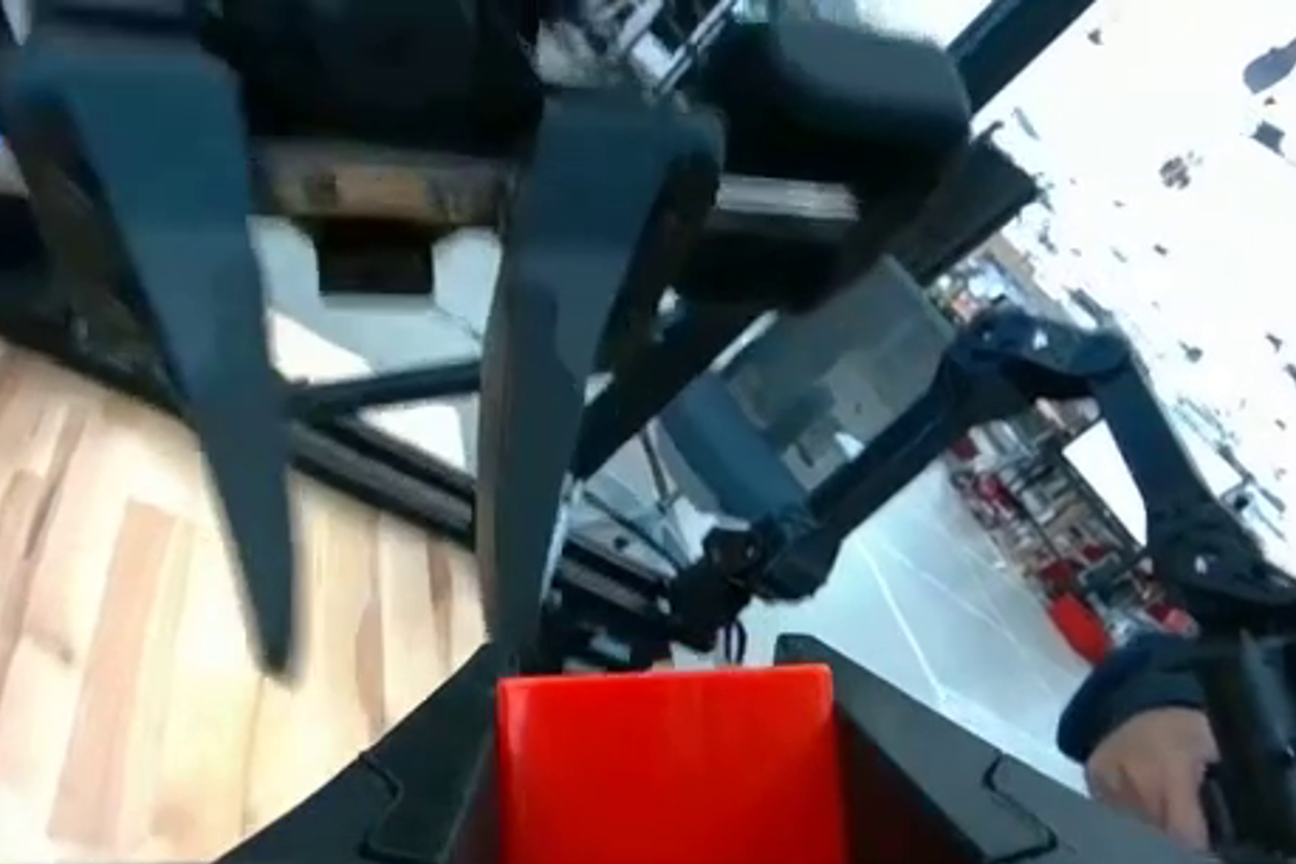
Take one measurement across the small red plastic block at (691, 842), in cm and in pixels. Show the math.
True size ~ 3.1 cm
Opposite edges: (503, 848), (847, 838)
Size in the image = sqrt((847 - 503)**2 + (848 - 838)**2) = 344 px
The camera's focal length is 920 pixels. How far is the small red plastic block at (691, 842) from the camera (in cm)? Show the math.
Depth = focal length * true size / size in the image = 920 * 3.1 / 344 = 8.3 cm
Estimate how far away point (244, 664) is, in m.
0.519
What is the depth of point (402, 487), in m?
0.713
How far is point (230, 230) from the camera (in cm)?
11.9
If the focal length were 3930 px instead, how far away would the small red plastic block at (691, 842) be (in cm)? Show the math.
Depth = focal length * true size / size in the image = 3930 * 3.1 / 344 = 35.4 cm
